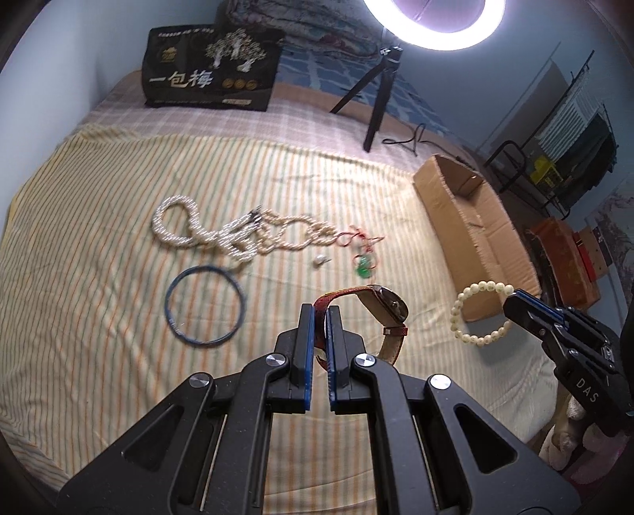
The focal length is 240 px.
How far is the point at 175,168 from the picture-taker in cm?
24.5

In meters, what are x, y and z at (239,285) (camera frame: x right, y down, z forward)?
(-0.069, 0.031, 0.206)

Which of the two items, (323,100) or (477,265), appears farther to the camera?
(323,100)

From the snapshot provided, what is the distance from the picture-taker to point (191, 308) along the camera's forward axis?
7.14 inches

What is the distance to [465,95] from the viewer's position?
136.9 cm

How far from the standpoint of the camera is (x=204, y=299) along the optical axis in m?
0.189

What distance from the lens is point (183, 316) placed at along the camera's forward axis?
0.577ft

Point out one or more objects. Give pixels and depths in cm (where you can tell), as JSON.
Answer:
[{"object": "bead bracelet", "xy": [481, 312]}, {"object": "bed", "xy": [99, 237]}, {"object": "watch", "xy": [386, 309], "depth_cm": 13.4}]

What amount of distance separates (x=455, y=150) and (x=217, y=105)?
63.0cm

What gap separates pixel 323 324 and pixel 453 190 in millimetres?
425

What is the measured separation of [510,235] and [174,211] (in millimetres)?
506

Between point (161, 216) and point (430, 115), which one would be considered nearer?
point (161, 216)

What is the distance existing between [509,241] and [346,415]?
391 mm

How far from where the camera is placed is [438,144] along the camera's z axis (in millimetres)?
556

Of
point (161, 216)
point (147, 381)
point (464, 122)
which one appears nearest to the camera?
point (147, 381)

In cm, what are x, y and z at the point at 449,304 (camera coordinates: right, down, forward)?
(16.8, 6.9, 27.3)

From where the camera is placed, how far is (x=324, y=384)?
185mm

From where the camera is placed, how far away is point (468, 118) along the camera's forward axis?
1541 millimetres
